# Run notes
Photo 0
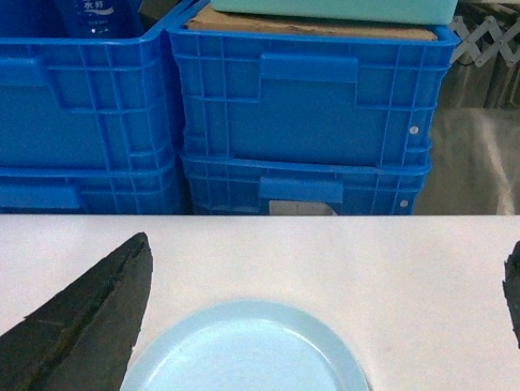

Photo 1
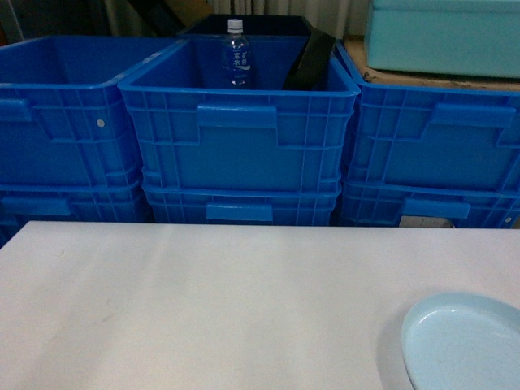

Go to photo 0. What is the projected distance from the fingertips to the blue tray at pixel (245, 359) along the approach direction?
14.4cm.
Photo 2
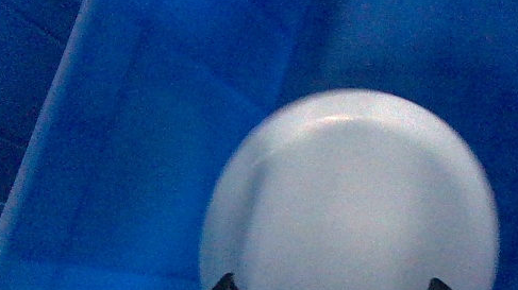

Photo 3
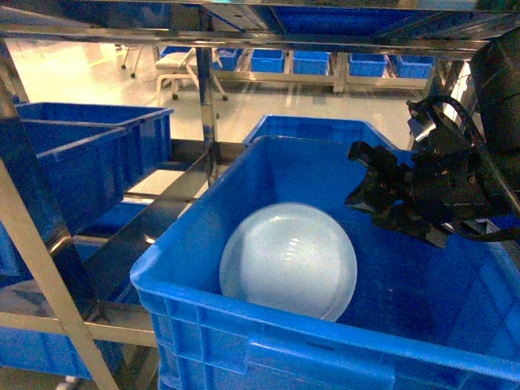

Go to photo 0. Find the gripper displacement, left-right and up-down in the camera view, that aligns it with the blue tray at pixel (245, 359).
4.8cm left and 25.5cm down.
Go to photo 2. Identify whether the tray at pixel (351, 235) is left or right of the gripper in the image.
Right.
